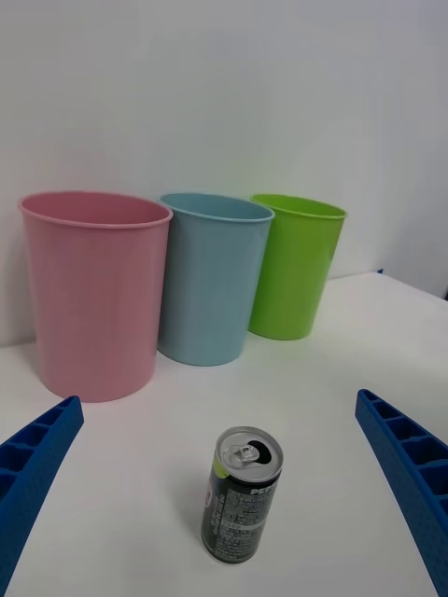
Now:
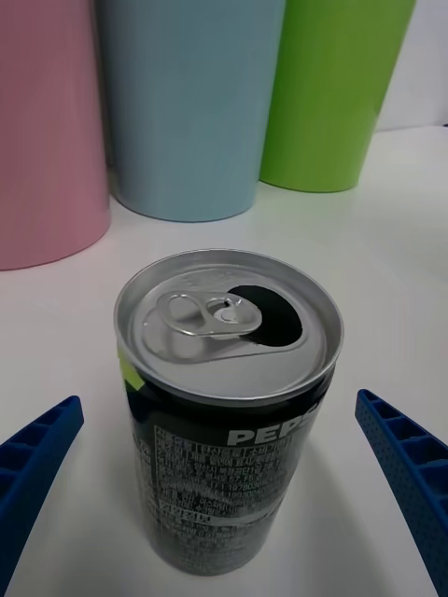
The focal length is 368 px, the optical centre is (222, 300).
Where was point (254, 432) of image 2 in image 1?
[258, 490]
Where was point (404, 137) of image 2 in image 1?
[347, 284]
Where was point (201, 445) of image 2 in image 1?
[242, 494]
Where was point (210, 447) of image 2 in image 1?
[245, 495]
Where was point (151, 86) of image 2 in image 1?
[191, 297]
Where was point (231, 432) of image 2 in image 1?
[252, 489]
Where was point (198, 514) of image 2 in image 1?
[236, 524]
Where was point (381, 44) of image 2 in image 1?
[319, 263]
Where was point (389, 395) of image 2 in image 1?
[318, 481]
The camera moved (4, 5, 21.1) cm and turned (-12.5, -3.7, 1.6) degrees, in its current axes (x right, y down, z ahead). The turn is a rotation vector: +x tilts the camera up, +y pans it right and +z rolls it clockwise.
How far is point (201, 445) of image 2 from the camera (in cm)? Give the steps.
Same point in image 1: (242, 494)
Lens distortion: small
Without the rotation = (242, 494) rotated by (12.5, 3.7, -1.6) degrees = (267, 401)
Disparity in x = 267 - 201 = 66 px
Pixels from centre = 267 - 222 = 45 px
Depth = (focal length * move right - pixels from centre * move ahead) / disparity = (368 * 4 - 45 * 21.1) / 66 = (1472 - 949.5) / 66 = 522.5 / 66 = 7.9 cm
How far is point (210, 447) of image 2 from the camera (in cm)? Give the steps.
Same point in image 1: (245, 495)
Lens distortion: small
Without the rotation = (245, 495) rotated by (12.5, 3.7, -1.6) degrees = (270, 401)
Disparity in x = 270 - 210 = 60 px
Pixels from centre = 270 - 222 = 48 px
Depth = (focal length * move right - pixels from centre * move ahead) / disparity = (368 * 4 - 48 * 21.1) / 60 = (1472 - 1012.8) / 60 = 459.2 / 60 = 7.7 cm
